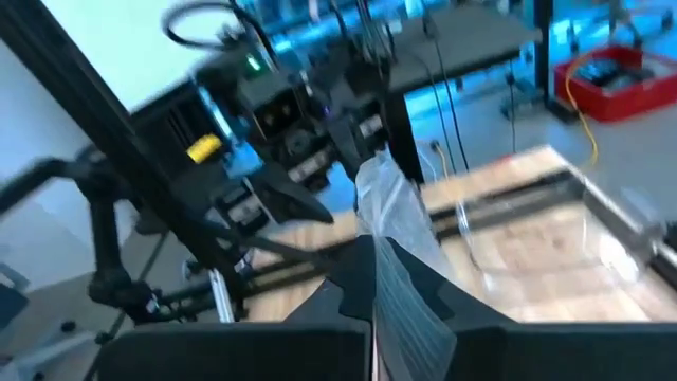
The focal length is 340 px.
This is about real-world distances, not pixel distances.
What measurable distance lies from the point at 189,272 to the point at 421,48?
180.0cm

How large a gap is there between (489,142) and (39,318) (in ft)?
10.907

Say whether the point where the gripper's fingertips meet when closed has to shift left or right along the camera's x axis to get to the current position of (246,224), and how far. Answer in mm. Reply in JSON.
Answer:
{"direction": "left", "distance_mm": 101}

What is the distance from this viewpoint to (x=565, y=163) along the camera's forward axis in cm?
73.6

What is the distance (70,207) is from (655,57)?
405.4 centimetres

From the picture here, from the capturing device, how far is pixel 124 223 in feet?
9.662

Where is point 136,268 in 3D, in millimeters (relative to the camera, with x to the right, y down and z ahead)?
(-1529, 559, 2492)

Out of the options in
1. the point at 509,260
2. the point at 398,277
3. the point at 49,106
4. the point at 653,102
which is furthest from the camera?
the point at 49,106

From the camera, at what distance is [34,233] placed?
2.462 meters

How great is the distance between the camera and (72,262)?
2.664 m

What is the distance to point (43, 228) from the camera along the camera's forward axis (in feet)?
8.022

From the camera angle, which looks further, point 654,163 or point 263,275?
point 654,163

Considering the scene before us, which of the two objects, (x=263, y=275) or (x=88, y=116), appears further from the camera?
(x=263, y=275)

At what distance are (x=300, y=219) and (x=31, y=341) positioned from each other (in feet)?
9.542

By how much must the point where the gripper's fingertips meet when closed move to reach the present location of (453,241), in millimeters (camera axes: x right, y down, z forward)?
(209, 82, 583)

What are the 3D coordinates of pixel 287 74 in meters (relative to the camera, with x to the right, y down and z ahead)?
(-0.051, -0.103, 0.299)

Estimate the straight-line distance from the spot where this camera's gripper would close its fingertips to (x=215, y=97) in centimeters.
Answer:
29.3

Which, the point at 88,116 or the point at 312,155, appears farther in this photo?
the point at 88,116

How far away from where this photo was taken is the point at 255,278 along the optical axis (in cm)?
78.8

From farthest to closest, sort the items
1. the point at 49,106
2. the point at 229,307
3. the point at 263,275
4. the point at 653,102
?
the point at 49,106
the point at 653,102
the point at 263,275
the point at 229,307

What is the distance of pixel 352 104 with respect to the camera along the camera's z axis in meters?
0.317

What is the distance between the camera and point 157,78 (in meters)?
2.590

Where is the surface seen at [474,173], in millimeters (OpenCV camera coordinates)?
(314, -47, 828)

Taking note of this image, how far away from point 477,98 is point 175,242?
260.8 cm

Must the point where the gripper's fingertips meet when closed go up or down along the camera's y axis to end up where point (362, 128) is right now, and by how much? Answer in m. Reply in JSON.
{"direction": "up", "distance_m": 0.081}

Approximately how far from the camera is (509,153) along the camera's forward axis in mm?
2071

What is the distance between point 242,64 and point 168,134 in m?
2.725
